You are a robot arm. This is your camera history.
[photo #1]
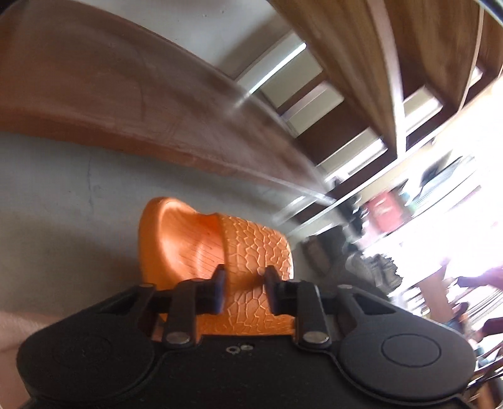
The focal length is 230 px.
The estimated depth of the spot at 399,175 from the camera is one hundred forty-six centimetres.
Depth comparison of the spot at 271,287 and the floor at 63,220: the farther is the floor at 63,220.
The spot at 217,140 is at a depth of twenty-one centimetres.
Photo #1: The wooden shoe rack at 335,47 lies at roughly twenty-six centimetres from the camera.
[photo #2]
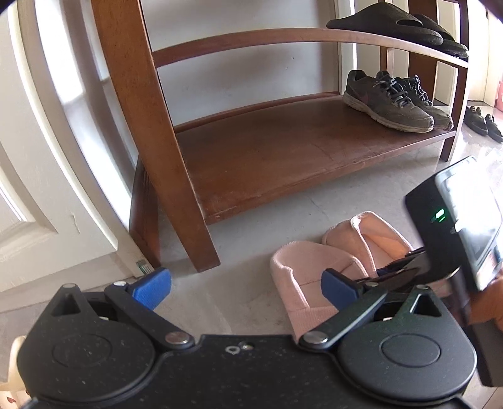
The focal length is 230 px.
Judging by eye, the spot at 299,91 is sixty centimetres from the camera.
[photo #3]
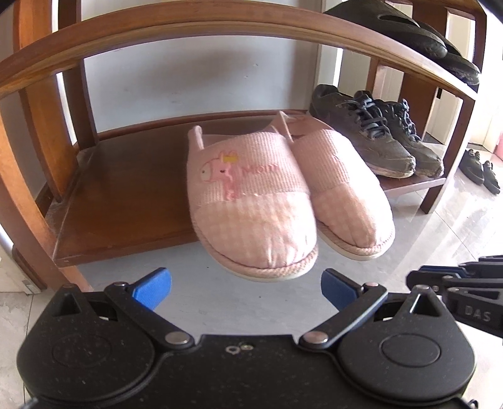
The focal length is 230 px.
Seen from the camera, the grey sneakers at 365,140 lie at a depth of twenty-nine centimetres.
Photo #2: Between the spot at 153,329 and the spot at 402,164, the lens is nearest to the spot at 153,329.
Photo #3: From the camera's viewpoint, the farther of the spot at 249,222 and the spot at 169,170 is the spot at 169,170.
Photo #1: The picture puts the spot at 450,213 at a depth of one hundred sixty-three centimetres.
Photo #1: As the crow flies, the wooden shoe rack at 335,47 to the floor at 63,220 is thirty-nine centimetres.
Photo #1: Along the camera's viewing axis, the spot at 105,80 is thirteen centimetres out.
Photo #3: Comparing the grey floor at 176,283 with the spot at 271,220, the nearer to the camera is the spot at 271,220.
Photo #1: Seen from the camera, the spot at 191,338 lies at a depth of six centimetres.
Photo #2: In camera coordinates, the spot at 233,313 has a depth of twenty-eight centimetres.
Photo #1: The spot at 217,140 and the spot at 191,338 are eighteen centimetres apart.
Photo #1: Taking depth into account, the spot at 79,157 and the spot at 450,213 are two hundred fifty-six centimetres apart.
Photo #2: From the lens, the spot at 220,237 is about thirty-seven centimetres away.
